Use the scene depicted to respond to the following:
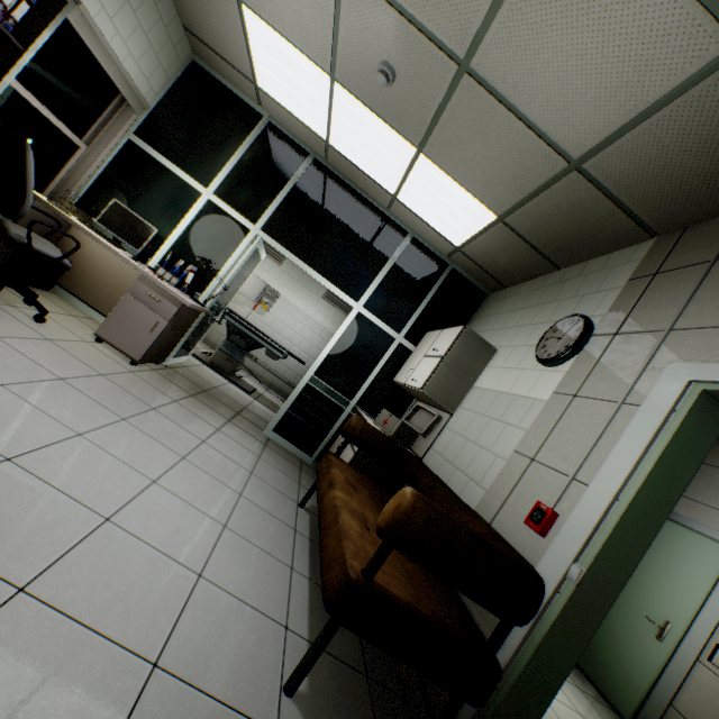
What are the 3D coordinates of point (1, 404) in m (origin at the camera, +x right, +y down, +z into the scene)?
(-1.88, 0.24, 1.89)

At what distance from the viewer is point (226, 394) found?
5.08 m

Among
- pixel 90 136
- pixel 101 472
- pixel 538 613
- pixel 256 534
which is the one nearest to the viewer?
pixel 538 613

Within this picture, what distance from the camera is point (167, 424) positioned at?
299cm

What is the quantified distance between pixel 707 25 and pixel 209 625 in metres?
3.30

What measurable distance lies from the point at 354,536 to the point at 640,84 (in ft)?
9.01

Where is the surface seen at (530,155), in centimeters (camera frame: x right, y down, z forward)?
(126, -150, 264)

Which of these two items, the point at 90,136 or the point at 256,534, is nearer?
the point at 256,534

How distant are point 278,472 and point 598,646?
4.25 meters

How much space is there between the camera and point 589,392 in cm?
219

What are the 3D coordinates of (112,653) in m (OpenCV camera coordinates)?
(-0.80, 0.96, 1.17)

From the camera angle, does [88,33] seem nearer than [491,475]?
No

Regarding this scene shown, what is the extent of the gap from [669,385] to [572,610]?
3.71ft

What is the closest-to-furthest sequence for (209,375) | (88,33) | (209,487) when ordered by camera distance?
1. (209,487)
2. (88,33)
3. (209,375)

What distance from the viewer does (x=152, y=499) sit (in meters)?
2.00

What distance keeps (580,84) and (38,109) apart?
4.56 metres

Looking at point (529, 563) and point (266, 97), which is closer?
point (529, 563)

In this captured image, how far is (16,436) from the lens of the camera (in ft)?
5.77

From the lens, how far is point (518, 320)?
3.67 meters

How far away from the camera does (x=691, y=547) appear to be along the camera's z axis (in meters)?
4.02

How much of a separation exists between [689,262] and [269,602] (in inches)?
121

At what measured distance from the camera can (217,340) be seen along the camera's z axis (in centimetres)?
794

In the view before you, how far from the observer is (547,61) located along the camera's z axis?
6.68 feet
